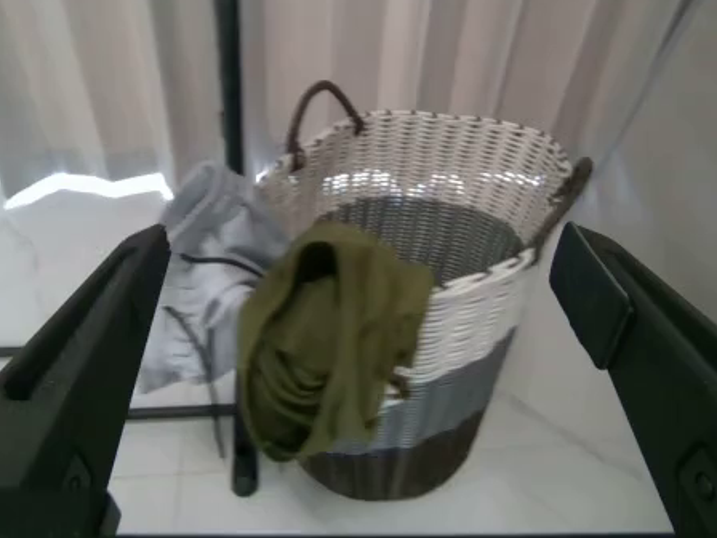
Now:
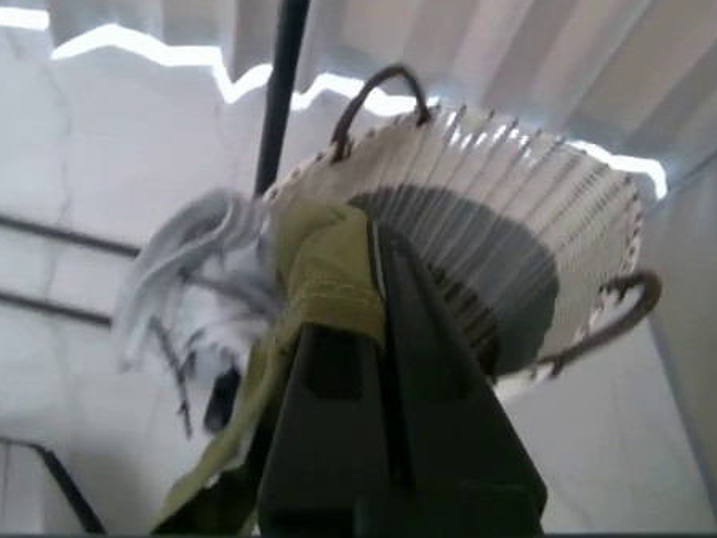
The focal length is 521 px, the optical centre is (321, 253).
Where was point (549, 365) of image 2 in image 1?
[529, 250]
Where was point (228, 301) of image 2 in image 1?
[233, 269]
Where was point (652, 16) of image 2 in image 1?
[516, 44]
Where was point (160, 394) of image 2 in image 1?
[181, 472]
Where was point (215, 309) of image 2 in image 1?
[224, 276]
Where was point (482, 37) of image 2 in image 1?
[388, 97]
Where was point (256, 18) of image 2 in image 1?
[191, 129]
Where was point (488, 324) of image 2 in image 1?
hidden
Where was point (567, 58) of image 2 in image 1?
[463, 95]
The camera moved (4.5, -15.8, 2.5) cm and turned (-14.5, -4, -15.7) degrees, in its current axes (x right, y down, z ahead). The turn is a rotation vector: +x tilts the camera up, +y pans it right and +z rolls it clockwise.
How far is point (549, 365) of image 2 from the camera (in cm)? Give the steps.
Same point in image 1: (529, 250)
Lens distortion: small
With the camera's turn undone = (529, 250) rotated by (14.5, 4, 15.7) degrees = (588, 180)
Disparity in y = 180 − 365 = -185 px
Pixels from centre = 180 − 253 = -73 px
Depth = (focal length × move down − pixels from centre × move ahead) ÷ disparity = (521 × (-15.8) − (-73) × 2.5) ÷ (-185) = (-8231.8 − (-182.5)) ÷ (-185) = -8049.3 ÷ (-185) = 43.5 cm
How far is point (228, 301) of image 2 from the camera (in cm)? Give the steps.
Same point in image 1: (233, 269)
Lens distortion: small
With the camera's turn undone = (233, 269) rotated by (14.5, 4, 15.7) degrees = (285, 117)
Disparity in y = 117 − 301 = -184 px
Pixels from centre = 117 − 253 = -136 px
Depth = (focal length × move down − pixels from centre × move ahead) ÷ disparity = (521 × (-15.8) − (-136) × 2.5) ÷ (-184) = (-8231.8 − (-340)) ÷ (-184) = -7891.8 ÷ (-184) = 42.9 cm
